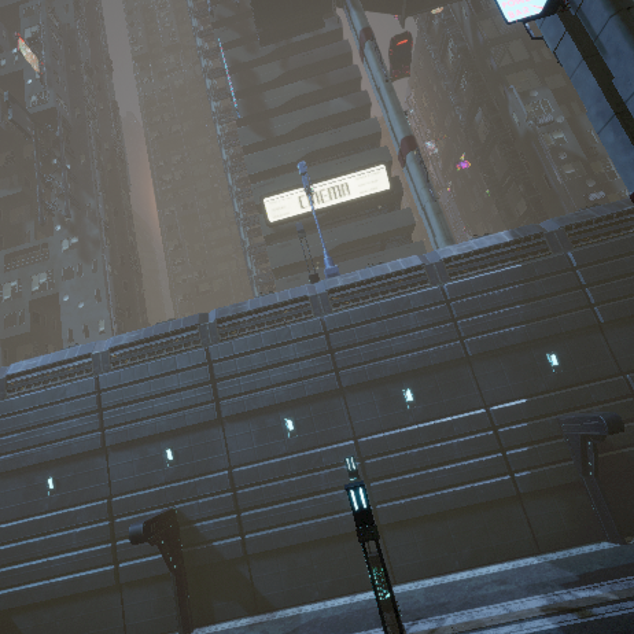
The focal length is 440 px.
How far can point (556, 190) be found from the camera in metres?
34.9

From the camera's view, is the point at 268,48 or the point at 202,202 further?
the point at 202,202

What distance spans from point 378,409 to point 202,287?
46874 mm

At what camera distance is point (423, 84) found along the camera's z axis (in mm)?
53880

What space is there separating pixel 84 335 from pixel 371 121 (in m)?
31.4

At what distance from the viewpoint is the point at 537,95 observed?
121ft

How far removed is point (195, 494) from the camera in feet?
66.5

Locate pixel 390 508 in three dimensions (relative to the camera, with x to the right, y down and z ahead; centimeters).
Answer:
(305, 823, 1981)

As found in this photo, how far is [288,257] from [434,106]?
3112 centimetres

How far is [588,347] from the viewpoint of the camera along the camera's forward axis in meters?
21.2

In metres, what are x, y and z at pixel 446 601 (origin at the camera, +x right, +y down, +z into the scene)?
(4.52, 10.14, 16.74)

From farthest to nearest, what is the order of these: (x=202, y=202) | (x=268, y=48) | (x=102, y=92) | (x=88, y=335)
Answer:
(x=202, y=202)
(x=102, y=92)
(x=268, y=48)
(x=88, y=335)

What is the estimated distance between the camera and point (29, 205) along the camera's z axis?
42.6 m

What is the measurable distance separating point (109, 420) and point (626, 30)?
77.0ft

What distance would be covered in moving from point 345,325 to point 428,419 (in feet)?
18.7

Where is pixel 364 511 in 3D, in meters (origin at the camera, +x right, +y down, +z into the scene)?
(0.82, 3.56, 8.41)

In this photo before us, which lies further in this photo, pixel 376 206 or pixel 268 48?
pixel 268 48

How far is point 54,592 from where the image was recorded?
19.6 meters

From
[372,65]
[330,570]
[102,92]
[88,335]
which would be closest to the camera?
[330,570]

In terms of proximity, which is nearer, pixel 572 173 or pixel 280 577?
pixel 280 577

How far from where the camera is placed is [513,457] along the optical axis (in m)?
20.1

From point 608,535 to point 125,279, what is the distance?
42.9 meters

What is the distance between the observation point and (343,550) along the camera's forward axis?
64.6 ft
